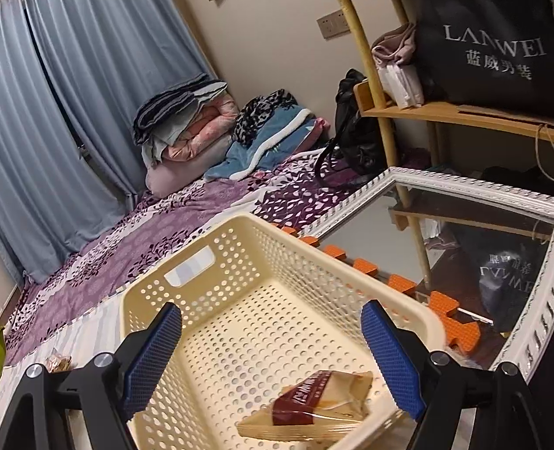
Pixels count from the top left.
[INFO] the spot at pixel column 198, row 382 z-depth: 26 cm
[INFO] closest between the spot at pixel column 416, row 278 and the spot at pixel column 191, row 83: the spot at pixel column 416, row 278
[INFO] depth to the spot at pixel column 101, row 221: 139 cm
